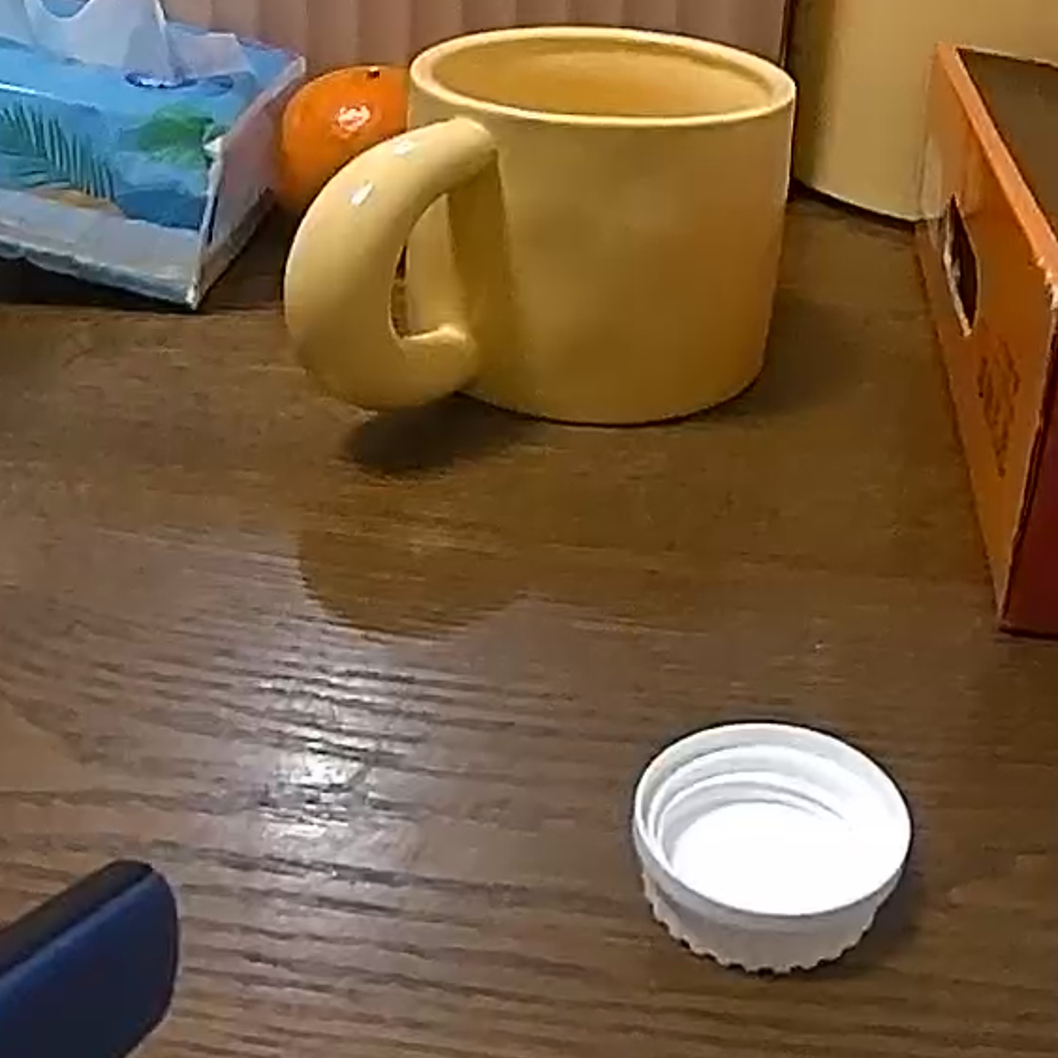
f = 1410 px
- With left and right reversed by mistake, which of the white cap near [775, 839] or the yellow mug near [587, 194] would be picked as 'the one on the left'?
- the white cap
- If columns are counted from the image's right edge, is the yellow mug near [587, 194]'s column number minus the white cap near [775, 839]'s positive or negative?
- positive
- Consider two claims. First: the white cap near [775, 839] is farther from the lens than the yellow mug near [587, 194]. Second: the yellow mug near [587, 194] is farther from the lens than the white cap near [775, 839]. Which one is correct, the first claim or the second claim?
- the second claim
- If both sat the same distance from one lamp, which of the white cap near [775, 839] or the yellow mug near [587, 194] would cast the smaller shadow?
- the white cap
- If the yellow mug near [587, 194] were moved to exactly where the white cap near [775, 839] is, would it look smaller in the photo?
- no
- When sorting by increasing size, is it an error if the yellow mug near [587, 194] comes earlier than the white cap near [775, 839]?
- yes
